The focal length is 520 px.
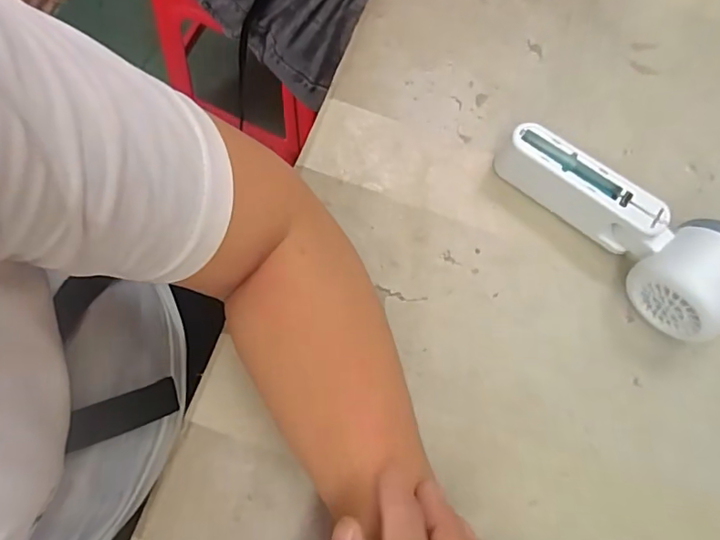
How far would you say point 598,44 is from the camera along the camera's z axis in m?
0.384

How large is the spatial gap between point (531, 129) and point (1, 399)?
305mm

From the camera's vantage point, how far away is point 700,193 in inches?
14.49

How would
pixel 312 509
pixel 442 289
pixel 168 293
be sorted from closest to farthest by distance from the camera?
pixel 312 509, pixel 442 289, pixel 168 293

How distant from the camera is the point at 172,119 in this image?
20.5 cm

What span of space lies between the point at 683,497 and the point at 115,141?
358 mm

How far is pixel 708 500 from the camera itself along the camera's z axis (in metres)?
0.313

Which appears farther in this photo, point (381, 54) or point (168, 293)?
point (168, 293)

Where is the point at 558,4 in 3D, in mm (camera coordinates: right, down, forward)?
(146, -197, 388)

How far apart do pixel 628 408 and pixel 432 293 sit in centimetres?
14.0

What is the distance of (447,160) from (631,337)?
0.538 ft

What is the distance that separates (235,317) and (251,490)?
10.2cm

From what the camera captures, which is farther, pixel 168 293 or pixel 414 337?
pixel 168 293

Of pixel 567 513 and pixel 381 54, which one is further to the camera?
pixel 381 54

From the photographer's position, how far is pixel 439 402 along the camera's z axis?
31.5cm

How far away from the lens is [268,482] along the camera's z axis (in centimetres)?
29.5

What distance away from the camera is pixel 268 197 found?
0.841ft

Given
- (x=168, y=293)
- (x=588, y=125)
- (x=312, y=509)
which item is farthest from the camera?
(x=168, y=293)

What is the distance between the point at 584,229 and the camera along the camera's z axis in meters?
0.338

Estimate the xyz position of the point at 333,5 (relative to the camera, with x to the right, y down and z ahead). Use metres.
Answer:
(-0.029, -0.288, 0.563)

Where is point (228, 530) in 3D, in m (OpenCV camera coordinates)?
(-0.073, 0.145, 0.287)

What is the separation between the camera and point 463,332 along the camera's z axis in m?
0.325
